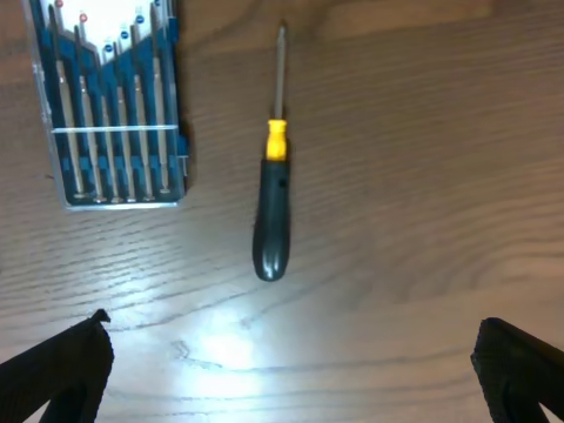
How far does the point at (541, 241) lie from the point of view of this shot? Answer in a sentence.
The depth is 26.3 cm.

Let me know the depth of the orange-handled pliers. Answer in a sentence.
I can't find the orange-handled pliers in this picture.

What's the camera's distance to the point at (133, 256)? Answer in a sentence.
The point at (133, 256) sits about 24.6 cm away.

